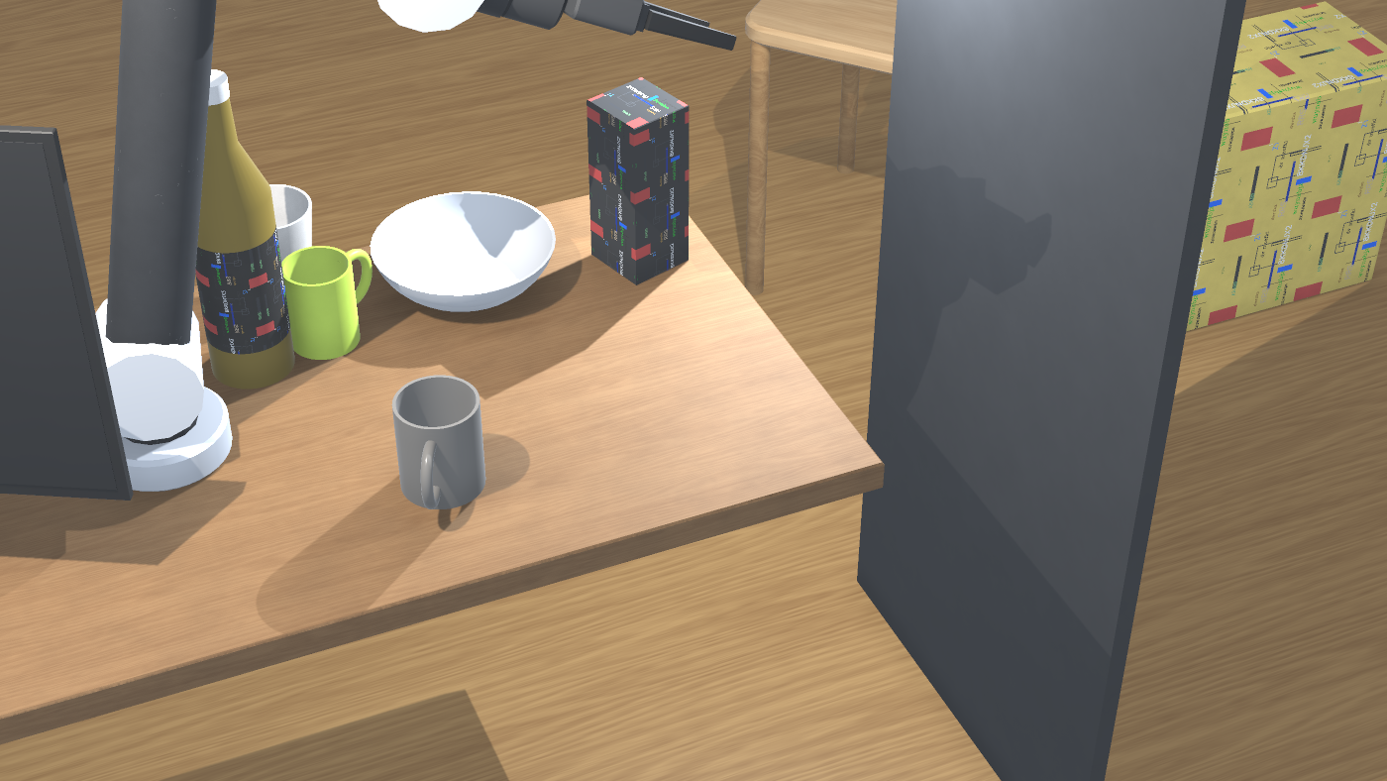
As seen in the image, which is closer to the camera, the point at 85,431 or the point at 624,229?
the point at 85,431

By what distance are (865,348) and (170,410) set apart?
1.519m

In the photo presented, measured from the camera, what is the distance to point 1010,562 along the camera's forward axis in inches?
91.04

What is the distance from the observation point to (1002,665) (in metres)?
2.397

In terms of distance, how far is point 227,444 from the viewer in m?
1.856

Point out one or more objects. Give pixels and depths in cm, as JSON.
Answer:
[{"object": "bottle", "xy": [240, 259], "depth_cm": 185.4}, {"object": "mug", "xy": [324, 299], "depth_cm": 193.5}]

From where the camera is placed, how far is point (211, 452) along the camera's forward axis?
1.832 m

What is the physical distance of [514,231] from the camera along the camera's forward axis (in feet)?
6.889

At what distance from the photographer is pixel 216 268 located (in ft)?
6.098

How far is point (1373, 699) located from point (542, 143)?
167.4cm

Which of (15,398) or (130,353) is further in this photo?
(130,353)

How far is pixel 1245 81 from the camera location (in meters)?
3.014

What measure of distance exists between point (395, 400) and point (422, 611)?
0.592 feet

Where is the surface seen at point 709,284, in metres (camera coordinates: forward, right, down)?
(2.072, 0.016, -0.103)

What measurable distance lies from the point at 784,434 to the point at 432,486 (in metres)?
0.329

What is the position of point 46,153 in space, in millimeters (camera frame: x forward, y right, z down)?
(1496, -456, -167)

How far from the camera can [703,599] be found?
8.911ft

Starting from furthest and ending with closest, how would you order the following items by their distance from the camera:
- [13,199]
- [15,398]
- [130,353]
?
1. [130,353]
2. [15,398]
3. [13,199]
